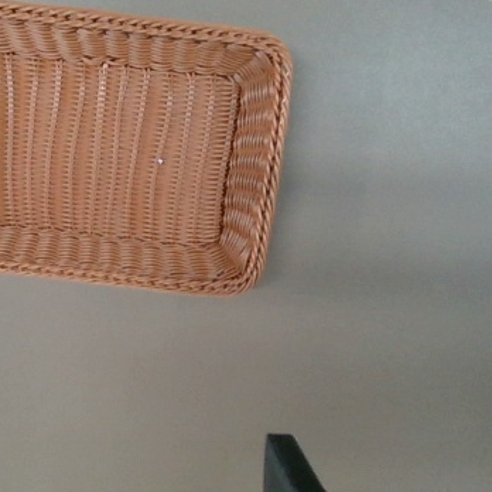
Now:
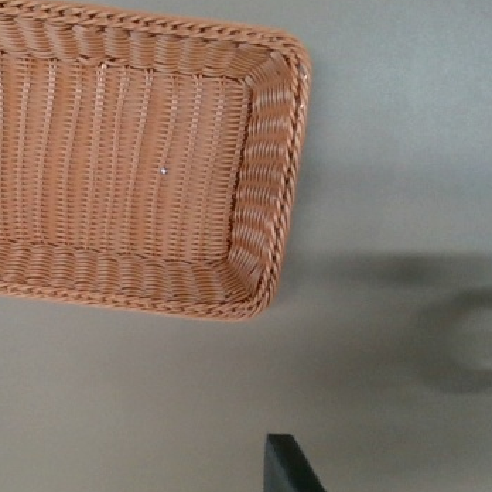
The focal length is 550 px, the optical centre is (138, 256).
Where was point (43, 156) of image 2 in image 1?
[50, 147]
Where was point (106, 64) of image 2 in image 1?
[108, 63]
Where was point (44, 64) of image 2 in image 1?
[51, 64]
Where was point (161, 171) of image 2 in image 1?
[158, 161]
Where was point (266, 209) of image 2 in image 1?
[254, 195]
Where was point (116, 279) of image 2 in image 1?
[117, 259]
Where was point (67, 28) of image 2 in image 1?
[72, 31]
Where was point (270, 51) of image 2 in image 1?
[255, 51]
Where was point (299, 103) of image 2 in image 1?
[281, 98]
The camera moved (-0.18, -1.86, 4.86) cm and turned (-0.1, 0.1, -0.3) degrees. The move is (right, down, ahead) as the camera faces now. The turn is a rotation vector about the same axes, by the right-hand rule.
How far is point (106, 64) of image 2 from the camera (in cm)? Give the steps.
Match in image 1: (108, 63)
Lens distortion: small
With the camera's turn undone = (108, 63) rotated by (0.1, -0.1, 0.3) degrees = (108, 62)
Shift in x = 108 − 106 = 2 px, too small to triangulate
Estimated depth ≈ 48.8 cm
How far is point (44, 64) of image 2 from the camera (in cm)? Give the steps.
Match in image 1: (51, 64)
Lens distortion: small
With the camera's turn undone = (51, 64) rotated by (0.1, -0.1, 0.3) degrees = (51, 62)
Shift in x = 51 − 44 = 7 px, too small to triangulate
Estimated depth ≈ 48.9 cm
